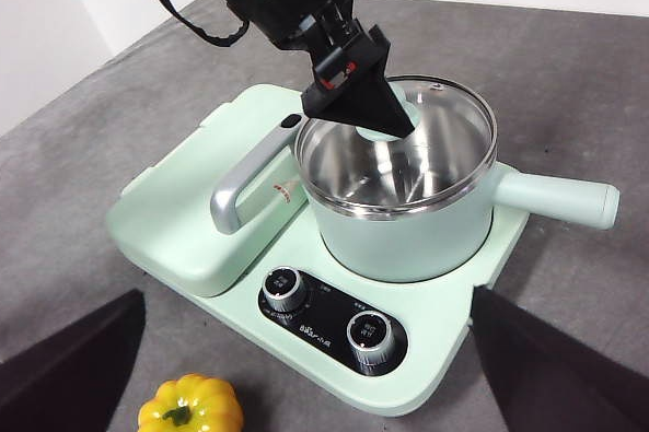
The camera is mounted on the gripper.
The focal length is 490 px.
1. For the TCP to reach the pumpkin at x=190, y=418, what translation is needed in the TCP frame? A rough figure will do. Reply in plain English.
In the tool frame, the pumpkin at x=190, y=418 is offset from the fingertips by 9cm to the left, 22cm down and 18cm forward.
2. The steamer at x=403, y=232: how far in front of the fingers, along the direction the hand points? A rough figure will do. Reply in plain English.
Counting only the direction the gripper points, the steamer at x=403, y=232 is ahead of the jaw tips by 21cm.
3. My fingers vs the steamer at x=403, y=232: how far apart, left to right? A rough figure will do. Reply in plain English.
The TCP must translate sideways to align with the steamer at x=403, y=232, by 7cm to the right.
